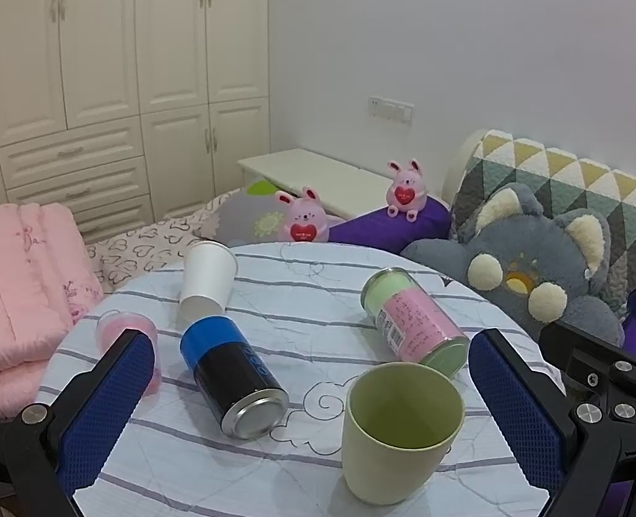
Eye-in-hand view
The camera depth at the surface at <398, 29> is 128.4 cm.
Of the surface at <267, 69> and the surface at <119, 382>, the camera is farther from the surface at <267, 69>.
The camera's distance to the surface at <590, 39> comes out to 75.4 cm.
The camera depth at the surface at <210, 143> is 203.8 cm.
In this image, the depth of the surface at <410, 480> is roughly 22.0 cm.
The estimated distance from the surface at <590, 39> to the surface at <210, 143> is 190.8 cm.
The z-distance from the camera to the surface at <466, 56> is 111.1 cm.
